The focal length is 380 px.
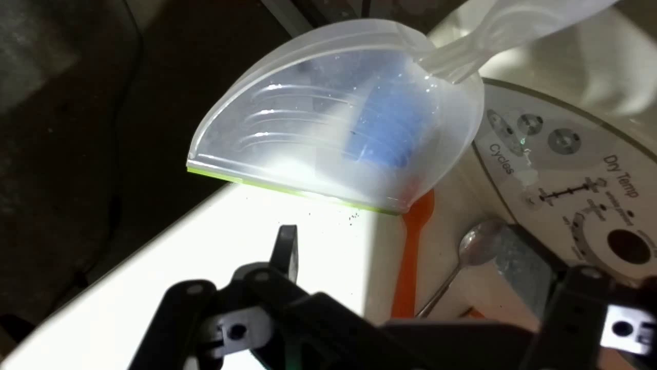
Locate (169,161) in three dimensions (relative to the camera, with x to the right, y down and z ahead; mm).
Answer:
(-542, -86, 1260)

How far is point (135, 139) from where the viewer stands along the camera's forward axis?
1252 mm

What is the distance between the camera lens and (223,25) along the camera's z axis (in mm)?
1233

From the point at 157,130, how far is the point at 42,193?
1.386ft

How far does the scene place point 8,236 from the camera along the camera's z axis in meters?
1.228

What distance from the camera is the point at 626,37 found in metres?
0.282

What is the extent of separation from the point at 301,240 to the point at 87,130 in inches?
46.58

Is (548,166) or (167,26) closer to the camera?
(548,166)

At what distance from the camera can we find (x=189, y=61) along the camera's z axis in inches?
48.85

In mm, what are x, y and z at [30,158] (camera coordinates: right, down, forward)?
(-977, -94, 1223)

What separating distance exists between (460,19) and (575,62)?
0.094 metres

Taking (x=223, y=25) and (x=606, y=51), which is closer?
(x=606, y=51)

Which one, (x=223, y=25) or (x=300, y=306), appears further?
(x=223, y=25)

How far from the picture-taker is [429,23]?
81.6cm

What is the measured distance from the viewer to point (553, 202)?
314mm

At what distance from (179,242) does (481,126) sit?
29.8cm

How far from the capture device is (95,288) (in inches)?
14.29
